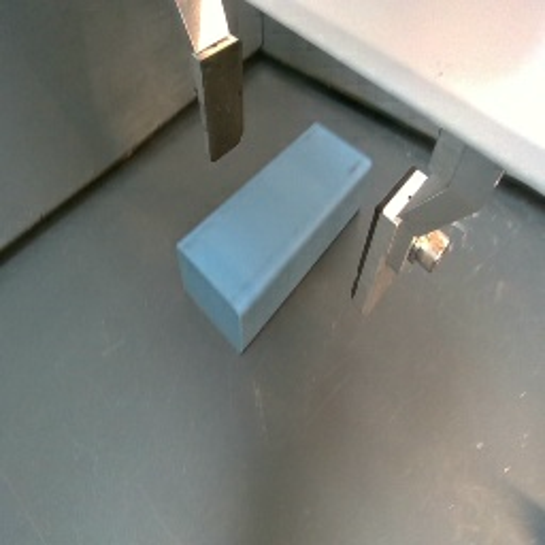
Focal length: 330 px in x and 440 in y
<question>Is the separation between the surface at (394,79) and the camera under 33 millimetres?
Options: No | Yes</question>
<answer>No</answer>
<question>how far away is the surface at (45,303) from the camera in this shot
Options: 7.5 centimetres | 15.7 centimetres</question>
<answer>15.7 centimetres</answer>
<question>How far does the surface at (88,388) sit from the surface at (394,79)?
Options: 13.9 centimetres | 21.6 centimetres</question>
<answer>13.9 centimetres</answer>
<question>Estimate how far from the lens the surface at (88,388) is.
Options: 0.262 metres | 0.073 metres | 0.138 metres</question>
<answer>0.138 metres</answer>
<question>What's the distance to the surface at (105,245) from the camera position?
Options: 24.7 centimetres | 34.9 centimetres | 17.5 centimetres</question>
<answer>17.5 centimetres</answer>
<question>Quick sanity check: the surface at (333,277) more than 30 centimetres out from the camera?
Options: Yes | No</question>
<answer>No</answer>
